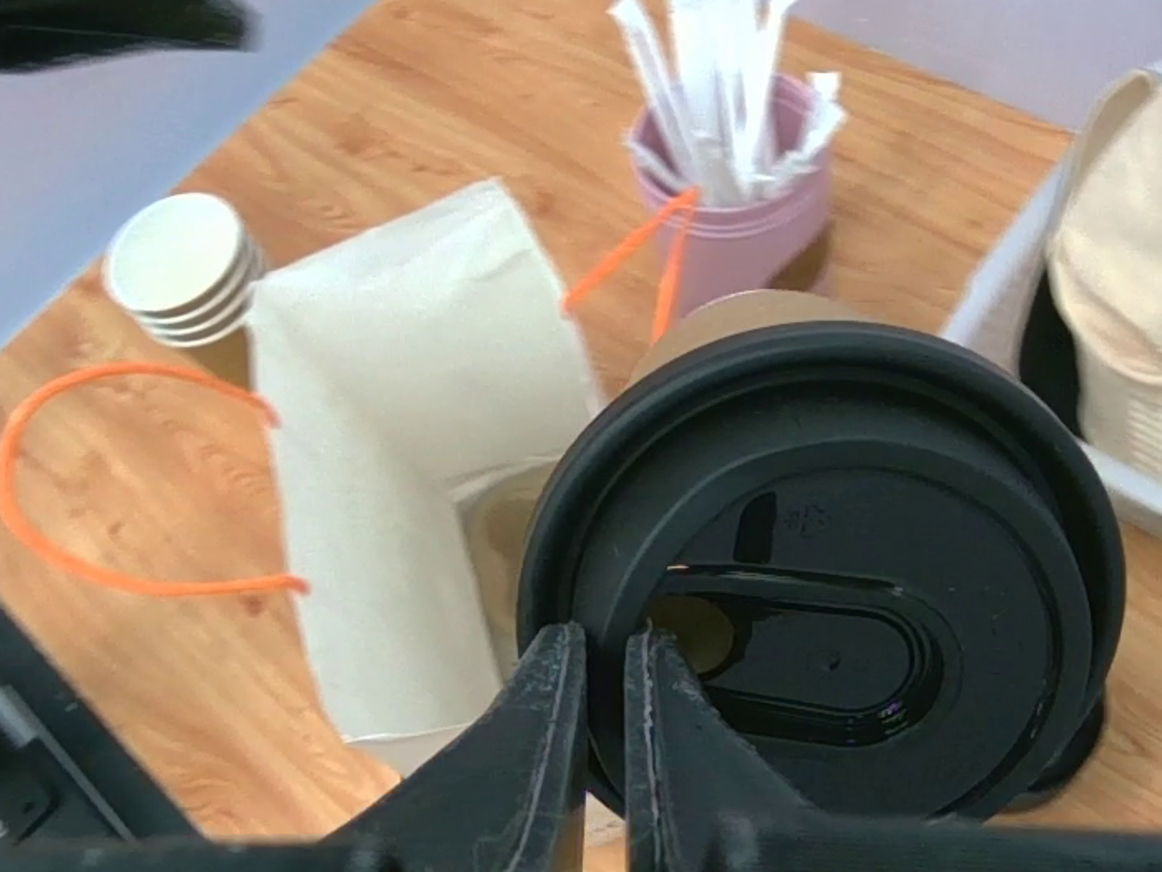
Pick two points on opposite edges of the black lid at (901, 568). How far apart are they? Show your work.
Actual span ≈ 8.6 cm
Edges: (525, 559), (1121, 574)
Apparent span = √((1121 − 525)² + (574 − 559)²) = 596 px
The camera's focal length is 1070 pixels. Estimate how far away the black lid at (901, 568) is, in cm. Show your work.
Depth = focal length × actual span ÷ apparent span = 1070 × 8.6 ÷ 596 = 15.4 cm
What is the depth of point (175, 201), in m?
0.681
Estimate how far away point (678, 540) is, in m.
0.141
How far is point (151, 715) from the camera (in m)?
0.676
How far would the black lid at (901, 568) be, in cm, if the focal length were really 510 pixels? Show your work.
Depth = focal length × actual span ÷ apparent span = 510 × 8.6 ÷ 596 = 7.4 cm
